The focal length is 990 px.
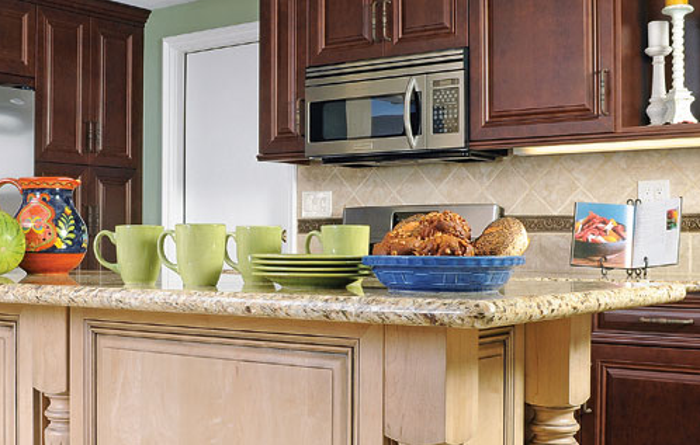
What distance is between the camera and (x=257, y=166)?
520cm

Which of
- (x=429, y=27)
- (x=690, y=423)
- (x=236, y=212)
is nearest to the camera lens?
(x=690, y=423)

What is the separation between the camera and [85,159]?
17.0 feet

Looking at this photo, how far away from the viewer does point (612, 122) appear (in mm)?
3698

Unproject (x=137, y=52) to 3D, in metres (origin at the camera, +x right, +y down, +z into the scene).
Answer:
(-1.19, -0.95, 5.52)

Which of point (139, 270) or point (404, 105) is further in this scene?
point (404, 105)

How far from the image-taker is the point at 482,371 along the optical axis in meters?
1.83

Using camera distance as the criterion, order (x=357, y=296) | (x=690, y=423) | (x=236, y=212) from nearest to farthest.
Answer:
(x=357, y=296) → (x=690, y=423) → (x=236, y=212)

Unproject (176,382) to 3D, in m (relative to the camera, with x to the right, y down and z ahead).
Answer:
(-0.34, 0.31, 1.91)

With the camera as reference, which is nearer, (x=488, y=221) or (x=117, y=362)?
(x=117, y=362)

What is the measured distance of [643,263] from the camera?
3.19 m

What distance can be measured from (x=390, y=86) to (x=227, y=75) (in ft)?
4.92

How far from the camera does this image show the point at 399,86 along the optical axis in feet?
13.5

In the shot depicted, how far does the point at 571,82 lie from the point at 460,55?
0.47 metres

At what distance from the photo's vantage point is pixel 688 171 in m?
3.86

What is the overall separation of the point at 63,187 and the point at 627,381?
6.20 ft

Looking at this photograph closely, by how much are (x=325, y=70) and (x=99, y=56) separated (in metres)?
1.58

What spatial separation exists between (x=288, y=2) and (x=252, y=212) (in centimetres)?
122

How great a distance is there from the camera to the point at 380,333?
64.4 inches

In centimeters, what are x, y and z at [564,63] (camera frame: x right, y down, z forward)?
(80, -59, 379)

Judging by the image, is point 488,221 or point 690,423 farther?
point 488,221

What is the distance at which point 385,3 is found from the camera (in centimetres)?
420

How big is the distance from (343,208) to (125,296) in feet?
9.80
